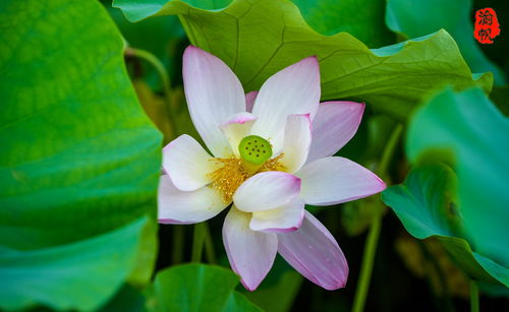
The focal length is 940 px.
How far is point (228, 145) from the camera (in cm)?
72.8
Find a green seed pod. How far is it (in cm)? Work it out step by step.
Position in the image: (255, 149)
Endpoints: (238, 144), (271, 154)
Apparent size = √((271 − 238)² + (154 − 144)²) = 34 px
Real size ≈ 2.6 cm
Depth = focal length × real size ÷ apparent size = 940 × 2.6 ÷ 34 = 71.9 cm
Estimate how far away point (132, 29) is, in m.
1.112
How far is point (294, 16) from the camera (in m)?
0.720
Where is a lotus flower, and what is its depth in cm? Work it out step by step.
Position in the image: (264, 168)
Endpoints: (190, 46), (325, 288)
Apparent size = √((325 − 190)² + (288 − 46)²) = 277 px
Real size ≈ 20.9 cm
Depth = focal length × real size ÷ apparent size = 940 × 20.9 ÷ 277 = 70.9 cm
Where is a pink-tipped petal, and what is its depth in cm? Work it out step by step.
Position in the image: (211, 97)
Endpoints: (201, 49), (223, 156)
Apparent size = √((223 − 201)² + (156 − 49)²) = 109 px
Real size ≈ 8.4 cm
Depth = focal length × real size ÷ apparent size = 940 × 8.4 ÷ 109 = 72.4 cm
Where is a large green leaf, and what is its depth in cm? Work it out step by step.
Position in the image: (437, 215)
Endpoints: (407, 177), (506, 285)
Apparent size = √((506 − 407)² + (285 − 177)²) = 147 px
Real size ≈ 12.4 cm
Depth = focal length × real size ÷ apparent size = 940 × 12.4 ÷ 147 = 79.3 cm
